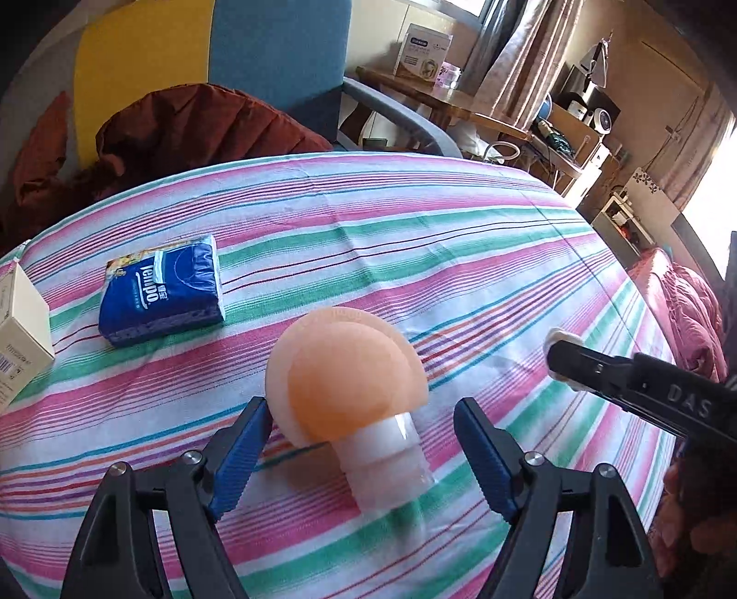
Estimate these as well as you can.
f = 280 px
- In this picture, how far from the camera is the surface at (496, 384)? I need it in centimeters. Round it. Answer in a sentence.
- The camera is 16 cm from the surface at (496, 384).
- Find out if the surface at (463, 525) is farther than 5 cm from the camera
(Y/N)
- Y
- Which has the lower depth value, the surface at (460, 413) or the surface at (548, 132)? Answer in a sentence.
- The surface at (460, 413) is the nearer one.
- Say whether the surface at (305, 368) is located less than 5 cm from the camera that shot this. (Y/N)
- N
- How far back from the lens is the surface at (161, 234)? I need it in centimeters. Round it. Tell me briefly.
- 16 cm or so.
